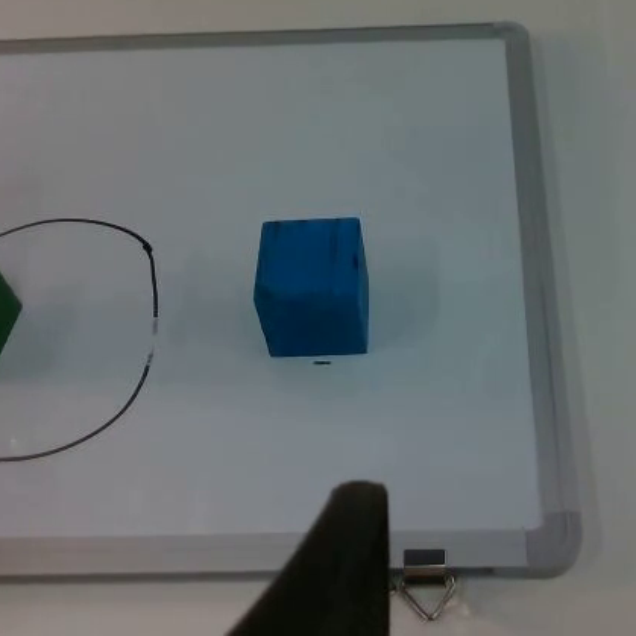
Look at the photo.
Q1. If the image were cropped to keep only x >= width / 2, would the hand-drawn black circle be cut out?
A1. yes

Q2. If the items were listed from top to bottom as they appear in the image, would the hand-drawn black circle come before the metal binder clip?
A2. yes

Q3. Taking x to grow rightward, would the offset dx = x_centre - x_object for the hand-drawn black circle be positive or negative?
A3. positive

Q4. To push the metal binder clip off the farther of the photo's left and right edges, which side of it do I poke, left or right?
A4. right

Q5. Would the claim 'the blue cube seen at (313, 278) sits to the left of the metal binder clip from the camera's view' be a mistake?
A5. no

